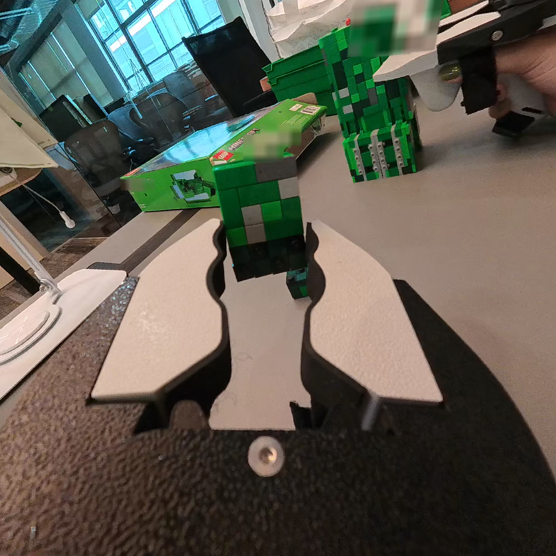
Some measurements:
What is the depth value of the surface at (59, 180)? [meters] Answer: 3.144 m
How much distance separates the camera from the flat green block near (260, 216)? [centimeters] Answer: 11.9 cm
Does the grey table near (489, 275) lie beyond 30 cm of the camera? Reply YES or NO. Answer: NO
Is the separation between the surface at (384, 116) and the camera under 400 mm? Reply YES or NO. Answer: YES
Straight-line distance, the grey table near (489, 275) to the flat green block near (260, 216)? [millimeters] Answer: 152 mm
